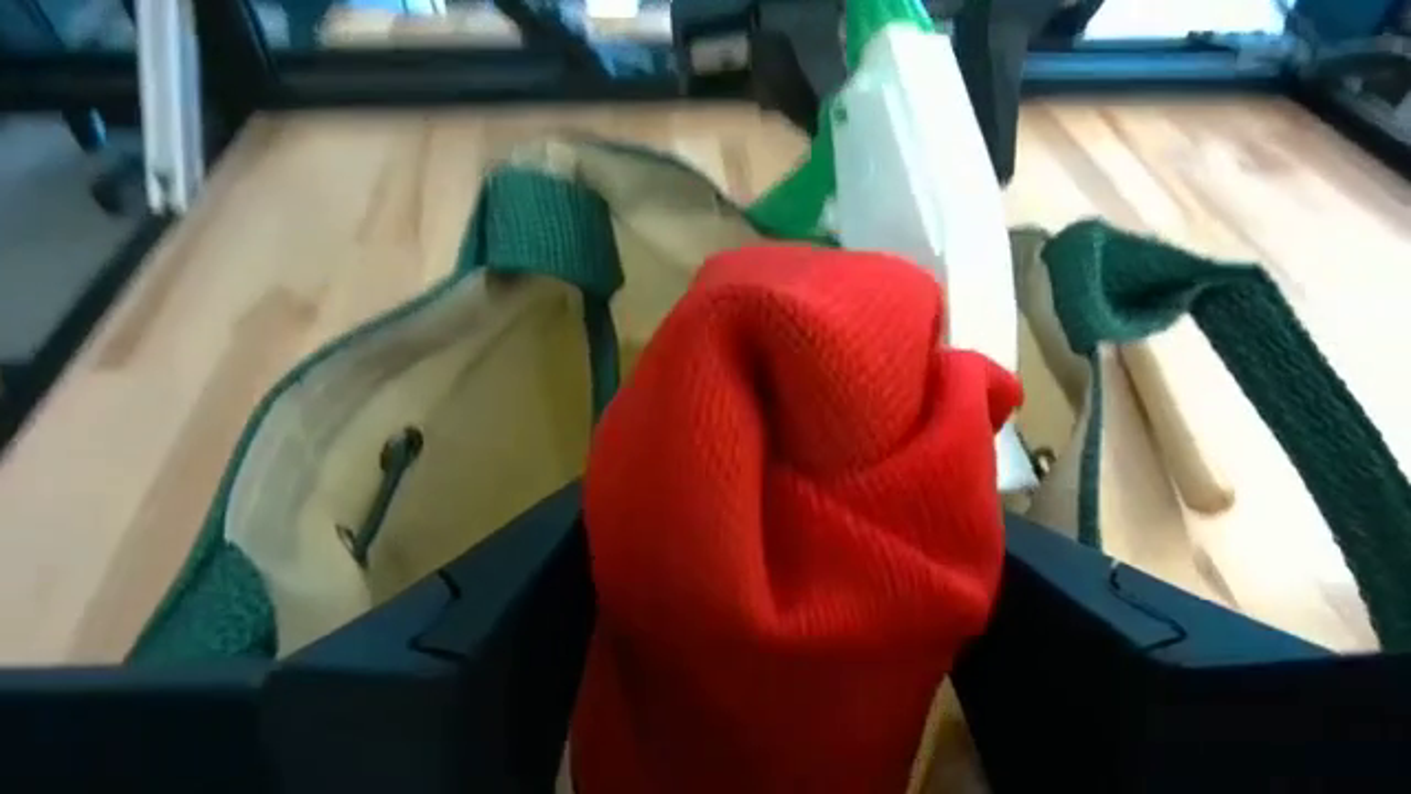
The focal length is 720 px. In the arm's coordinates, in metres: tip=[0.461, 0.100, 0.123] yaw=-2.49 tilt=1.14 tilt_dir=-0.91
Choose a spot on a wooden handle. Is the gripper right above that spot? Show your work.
Wooden handle: at (1169, 384)
Spot straight below the gripper: (771, 512)
Error right in the picture ≈ 0.178 m
Error up in the picture ≈ 0.144 m
Picture right, in the arm's axes = (cos(yaw), sin(yaw)) = (cos(-2.49), sin(-2.49)) = (-0.795, -0.606)
Picture up, in the arm's axes = (-sin(yaw), cos(yaw)) = (0.606, -0.795)
Move = error right × picture right + error up × picture up = 0.178 × (-0.795, -0.606) + 0.144 × (0.606, -0.795) = (-0.054, -0.222) m
Target = tip + move = (0.461, 0.100) + (-0.054, -0.222) = (0.407, -0.122) m
Length of the move = √((-0.054)² + (-0.222)²) = 0.228 m
Lined up (within 0.02 m)? 0.228 ≥ 0.02, so no
